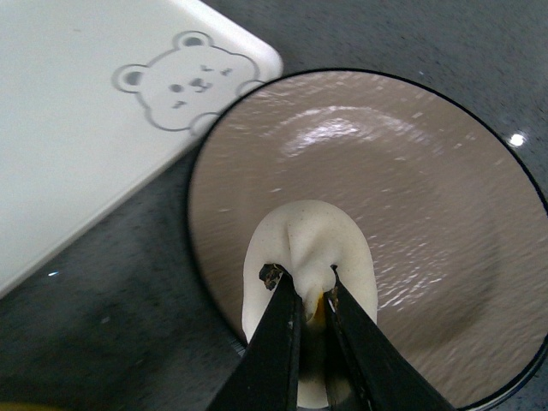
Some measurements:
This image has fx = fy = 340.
From where the camera is, is the surface at (323,264) the more distant one compared to the surface at (345,169)? Write 1 for yes and 0 for no.
0
camera distance: the surface at (116,355) less than the surface at (412,79)? Write 1 for yes and 0 for no.
1
Camera distance of the surface at (250,186) (millimeters)? A rough figure will do.
Roughly 210 millimeters
Depth reading at the surface at (94,380) (millimeters)? A rough figure will do.
Roughly 184 millimeters
distance from camera to the surface at (57,263) (millimeters)? A rough figure will do.
Roughly 210 millimeters
